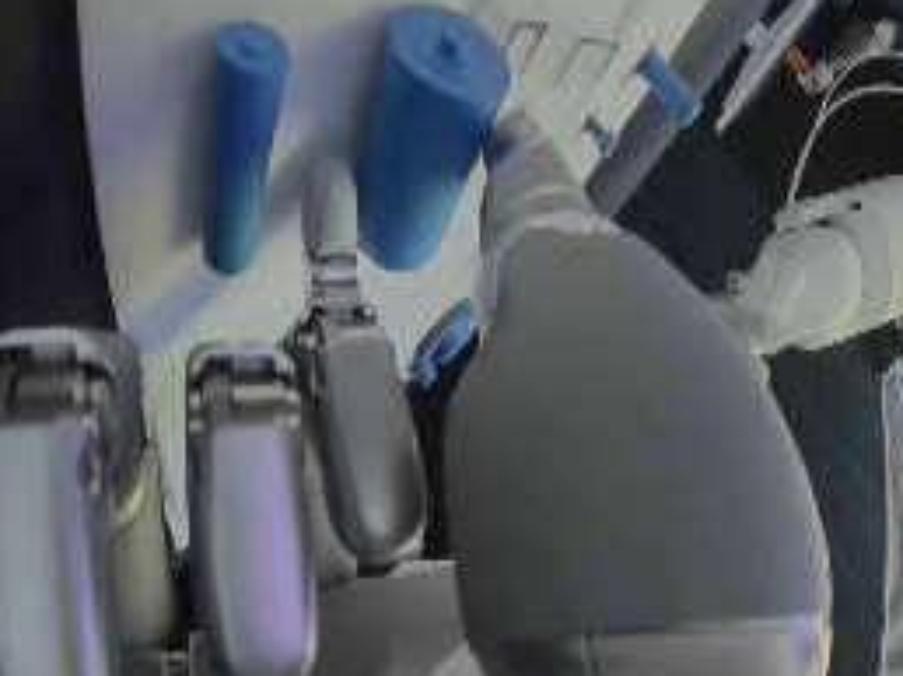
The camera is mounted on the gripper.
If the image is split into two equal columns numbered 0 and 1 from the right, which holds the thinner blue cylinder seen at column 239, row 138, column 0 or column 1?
column 1
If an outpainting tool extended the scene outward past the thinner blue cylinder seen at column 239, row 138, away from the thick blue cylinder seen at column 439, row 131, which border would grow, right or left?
left
